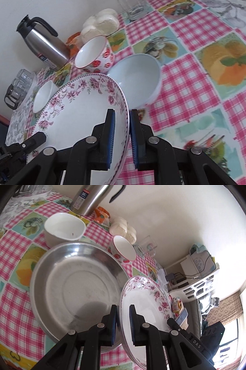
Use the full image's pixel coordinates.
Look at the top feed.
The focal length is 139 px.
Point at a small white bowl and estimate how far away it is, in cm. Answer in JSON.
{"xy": [43, 95], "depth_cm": 43.4}
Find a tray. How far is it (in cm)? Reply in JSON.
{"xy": [29, 92], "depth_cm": 64.5}
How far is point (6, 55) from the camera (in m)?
0.67
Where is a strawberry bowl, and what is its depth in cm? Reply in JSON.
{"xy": [92, 52], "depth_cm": 41.5}
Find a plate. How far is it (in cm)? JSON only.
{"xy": [76, 116], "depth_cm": 19.5}
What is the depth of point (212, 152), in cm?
14.2
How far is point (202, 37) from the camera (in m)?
0.26
